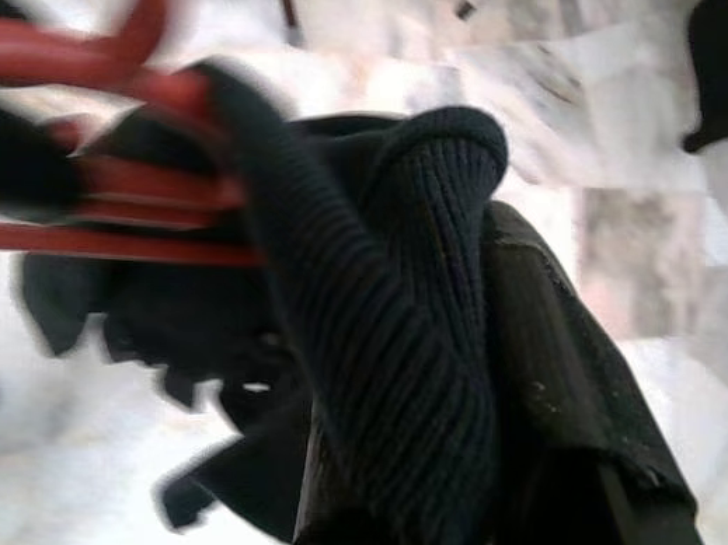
Measured from the camera, the surface at (723, 353) is 106.4 centimeters away.
The camera is separated from the surface at (591, 164) by 104.9 centimeters.
The actual distance between the surface at (14, 62) and the surface at (18, 198) is close to 2.2 centimeters.
